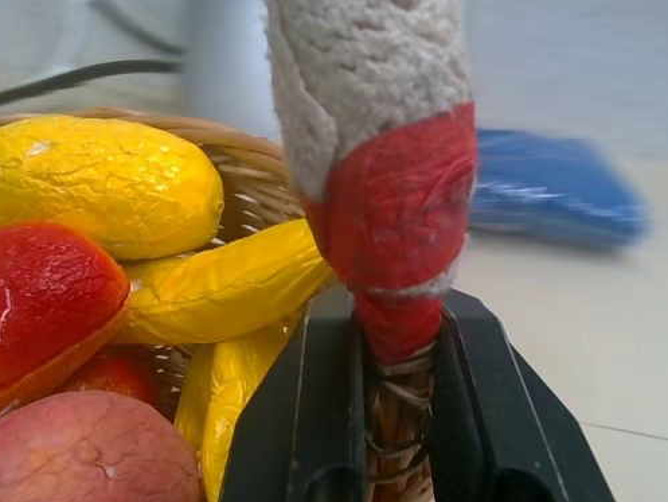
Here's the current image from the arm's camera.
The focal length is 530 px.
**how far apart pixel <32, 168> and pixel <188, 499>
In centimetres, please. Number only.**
10.7

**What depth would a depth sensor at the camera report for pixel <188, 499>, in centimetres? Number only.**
12.8

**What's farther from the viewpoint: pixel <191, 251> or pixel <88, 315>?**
pixel <191, 251>

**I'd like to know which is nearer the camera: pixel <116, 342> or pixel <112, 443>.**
pixel <112, 443>

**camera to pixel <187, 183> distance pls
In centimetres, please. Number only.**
17.0

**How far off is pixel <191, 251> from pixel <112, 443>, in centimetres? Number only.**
7.1

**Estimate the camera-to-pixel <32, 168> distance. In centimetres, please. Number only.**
16.2

